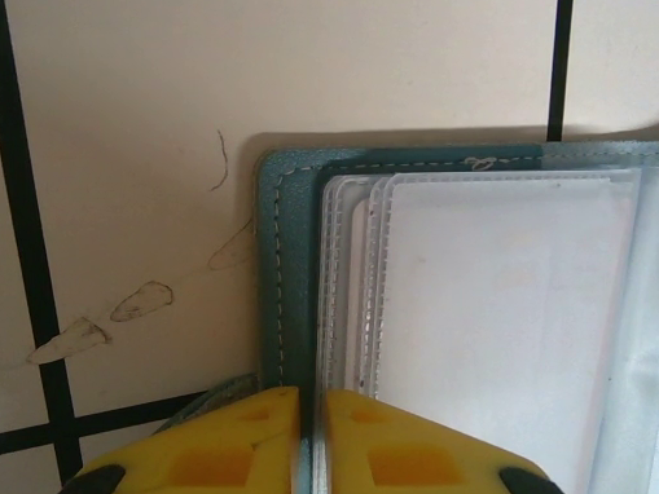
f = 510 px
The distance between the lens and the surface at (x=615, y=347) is 12.2 cm.
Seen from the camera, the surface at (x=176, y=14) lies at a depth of 7.5 cm.
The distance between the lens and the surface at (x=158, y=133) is 7.8 cm.
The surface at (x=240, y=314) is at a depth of 9.2 cm.
